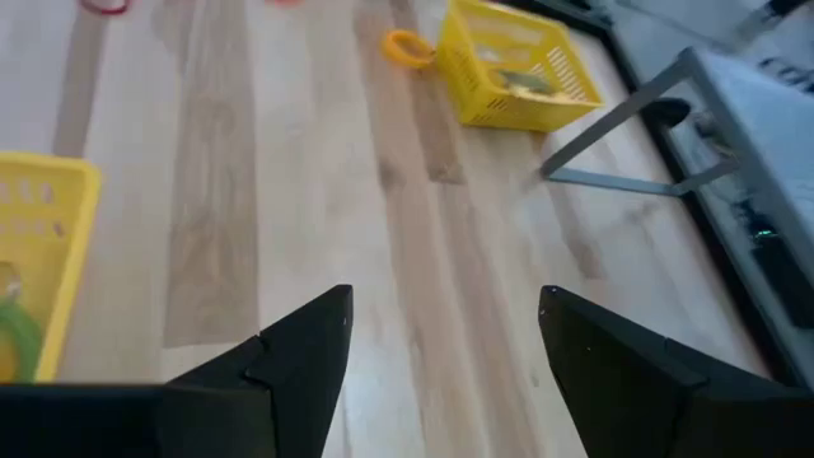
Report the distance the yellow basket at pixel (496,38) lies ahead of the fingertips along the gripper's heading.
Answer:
Around 36.4 centimetres to go.
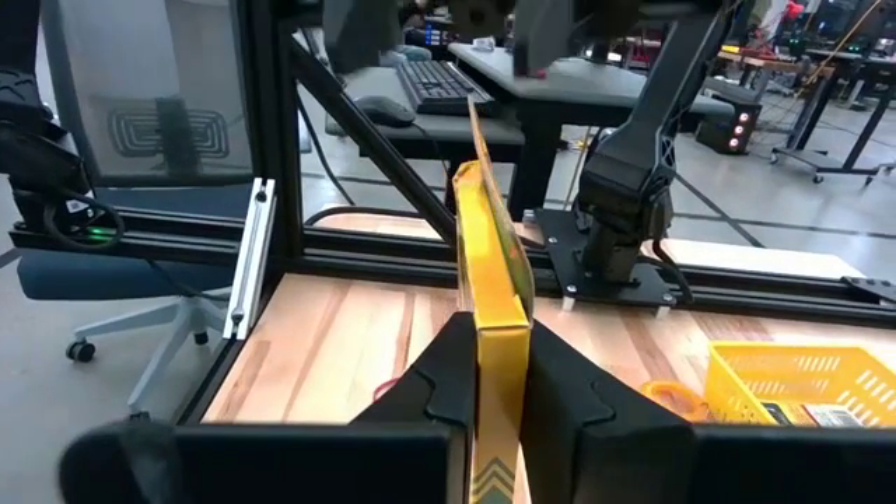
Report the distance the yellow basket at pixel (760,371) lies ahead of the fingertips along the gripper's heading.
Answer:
Around 23.2 centimetres to go.
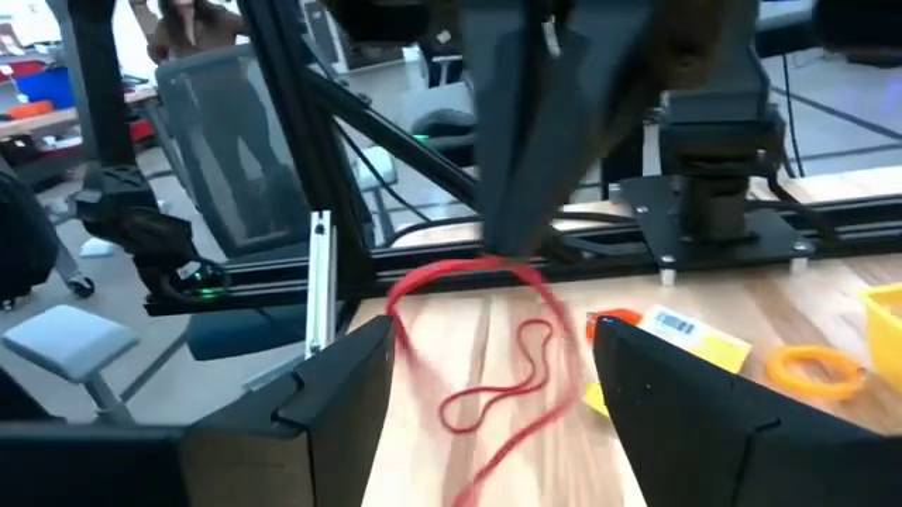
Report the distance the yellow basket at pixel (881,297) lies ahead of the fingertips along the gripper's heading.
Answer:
Around 15.6 centimetres to go.
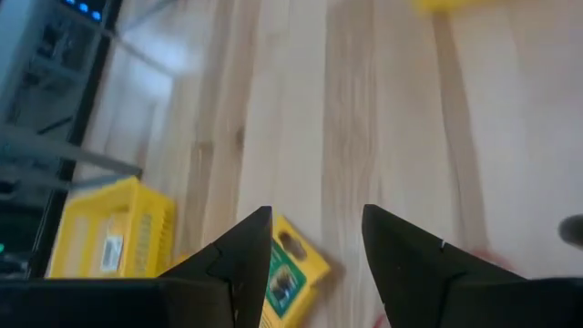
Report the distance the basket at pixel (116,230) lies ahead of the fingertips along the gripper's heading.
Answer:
Around 21.1 centimetres to go.
